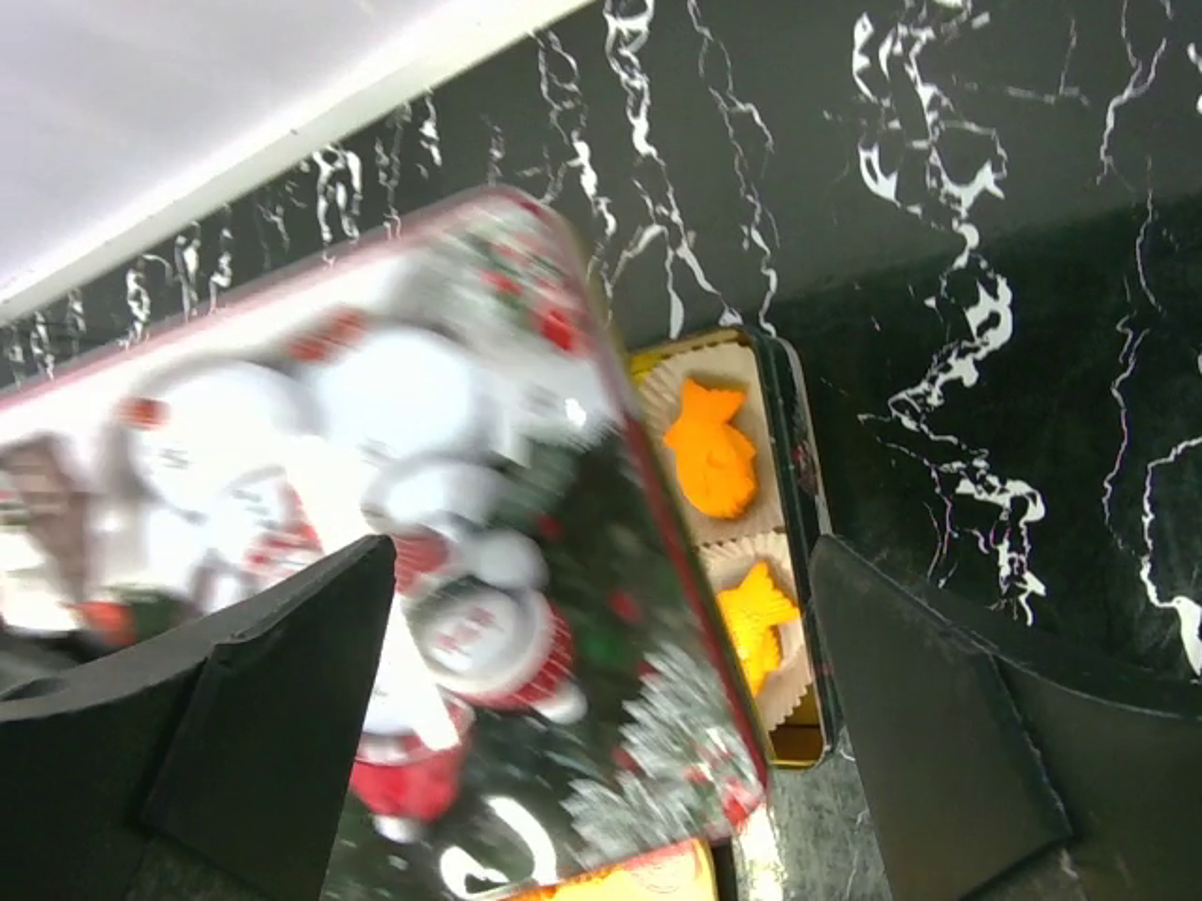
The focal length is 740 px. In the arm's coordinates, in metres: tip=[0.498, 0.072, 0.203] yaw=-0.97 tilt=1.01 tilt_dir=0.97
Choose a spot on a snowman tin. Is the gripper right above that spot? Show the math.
Snowman tin: at (419, 385)
Spot straight below the gripper: (642, 547)
Gap right in the picture ≈ -0.043 m
Gap up in the picture ≈ 0.037 m
Picture right, in the arm's axes = (cos(yaw), sin(yaw)) = (cos(-0.97), sin(-0.97)) = (0.565, -0.825)
Picture up, in the arm's axes = (-sin(yaw), cos(yaw)) = (0.825, 0.565)
Move = gap right × picture right + gap up × picture up = -0.043 × (0.565, -0.825) + 0.037 × (0.825, 0.565) = (0.006, 0.056) m
New position = tip + move = (0.498, 0.072) + (0.006, 0.056) = (0.504, 0.128) m
Distance to move = √(0.006² + 0.056²) = 0.056 m
Lined up (within 0.02 m)? 0.056 ≥ 0.02, so no
